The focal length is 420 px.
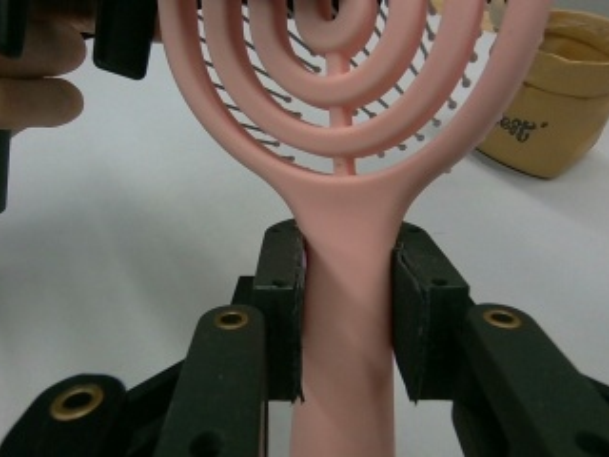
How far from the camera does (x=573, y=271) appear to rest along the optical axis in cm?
21.0

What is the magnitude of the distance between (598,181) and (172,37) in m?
0.273

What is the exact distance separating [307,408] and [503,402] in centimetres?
4.7

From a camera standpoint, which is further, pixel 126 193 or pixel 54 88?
pixel 126 193

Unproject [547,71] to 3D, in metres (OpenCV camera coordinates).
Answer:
(0.129, -0.084, 0.218)

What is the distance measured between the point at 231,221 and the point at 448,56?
0.198 metres

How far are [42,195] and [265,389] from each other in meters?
0.288

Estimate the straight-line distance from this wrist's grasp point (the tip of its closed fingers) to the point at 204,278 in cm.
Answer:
13.1

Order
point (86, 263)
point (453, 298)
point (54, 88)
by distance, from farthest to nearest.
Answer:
point (86, 263) > point (54, 88) > point (453, 298)

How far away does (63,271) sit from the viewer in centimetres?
23.5

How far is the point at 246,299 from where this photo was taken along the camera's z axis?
8.6 cm

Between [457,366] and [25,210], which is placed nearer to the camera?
[457,366]

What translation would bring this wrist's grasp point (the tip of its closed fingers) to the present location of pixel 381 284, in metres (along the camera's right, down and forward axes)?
(0.007, 0.006, -0.023)

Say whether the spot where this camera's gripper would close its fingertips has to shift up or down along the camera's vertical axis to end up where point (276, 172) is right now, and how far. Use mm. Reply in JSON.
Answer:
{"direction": "up", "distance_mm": 19}

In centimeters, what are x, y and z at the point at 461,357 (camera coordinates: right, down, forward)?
(2.8, 2.3, 7.4)

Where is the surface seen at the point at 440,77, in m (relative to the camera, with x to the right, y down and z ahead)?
(0.024, -0.027, 0.073)

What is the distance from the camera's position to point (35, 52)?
133 millimetres

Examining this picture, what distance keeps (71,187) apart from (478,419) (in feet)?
0.983

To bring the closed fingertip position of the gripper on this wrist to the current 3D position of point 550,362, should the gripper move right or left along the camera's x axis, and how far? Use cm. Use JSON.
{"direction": "right", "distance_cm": 2.5}

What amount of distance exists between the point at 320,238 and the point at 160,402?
44 millimetres

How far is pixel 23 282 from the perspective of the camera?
0.231 metres

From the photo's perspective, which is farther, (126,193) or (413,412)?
(126,193)

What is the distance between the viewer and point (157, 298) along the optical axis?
218 mm

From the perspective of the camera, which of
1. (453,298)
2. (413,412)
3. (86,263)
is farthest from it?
(86,263)

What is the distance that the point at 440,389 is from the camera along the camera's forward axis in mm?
78

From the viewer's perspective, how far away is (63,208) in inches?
10.79

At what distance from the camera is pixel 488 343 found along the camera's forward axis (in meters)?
0.063
